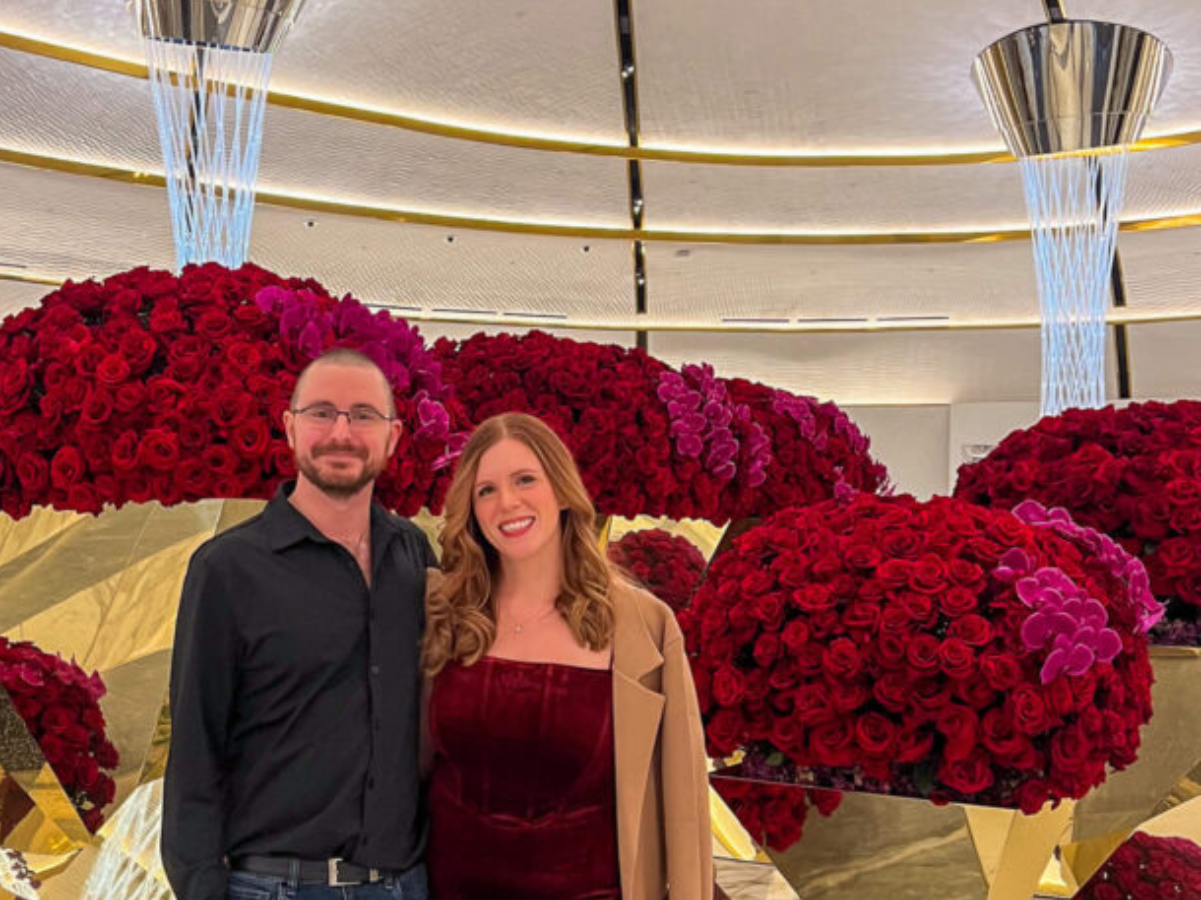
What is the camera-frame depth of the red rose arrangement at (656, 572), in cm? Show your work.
Edge pixels: (610, 541), (691, 603)
Actual size parallel to the image plane ≈ 27.7 cm
Apparent size = sqrt((691 - 610)^2 + (603 - 541)^2) = 102 px
Focal length ≈ 1390 px
Depth = focal length * actual size / apparent size = 1390 * 27.7 / 102 = 377.5 cm
